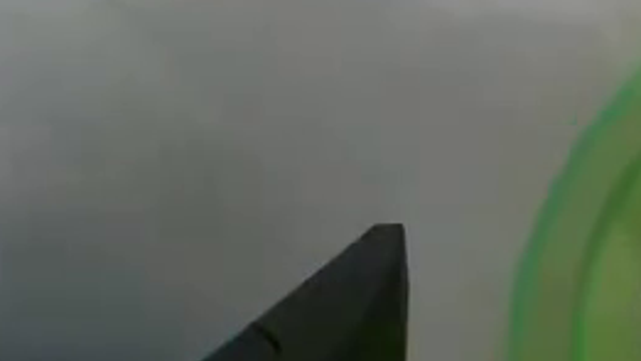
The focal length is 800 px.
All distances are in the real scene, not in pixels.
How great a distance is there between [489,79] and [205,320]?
66 millimetres

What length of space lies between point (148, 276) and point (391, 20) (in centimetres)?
6.1

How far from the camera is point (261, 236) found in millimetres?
144

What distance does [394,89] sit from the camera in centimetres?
13.6

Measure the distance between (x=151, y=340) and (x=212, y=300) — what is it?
0.013 m

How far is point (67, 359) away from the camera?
151 millimetres

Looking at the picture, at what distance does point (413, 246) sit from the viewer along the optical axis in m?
0.142

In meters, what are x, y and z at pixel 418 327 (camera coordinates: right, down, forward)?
(0.018, 0.027, 0.146)

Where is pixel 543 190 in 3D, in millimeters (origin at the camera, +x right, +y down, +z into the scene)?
(40, 2, 140)

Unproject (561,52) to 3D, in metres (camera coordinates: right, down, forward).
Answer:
(0.042, -0.022, 0.133)

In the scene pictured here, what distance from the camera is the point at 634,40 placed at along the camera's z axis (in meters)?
0.132

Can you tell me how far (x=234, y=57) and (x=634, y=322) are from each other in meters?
0.088

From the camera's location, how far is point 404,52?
13.4cm

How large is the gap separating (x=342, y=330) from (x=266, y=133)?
0.229ft

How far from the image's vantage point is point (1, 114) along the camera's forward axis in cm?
13.9

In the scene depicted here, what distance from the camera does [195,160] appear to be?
141mm

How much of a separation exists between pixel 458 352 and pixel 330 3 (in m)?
0.068

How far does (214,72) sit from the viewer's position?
0.447 feet
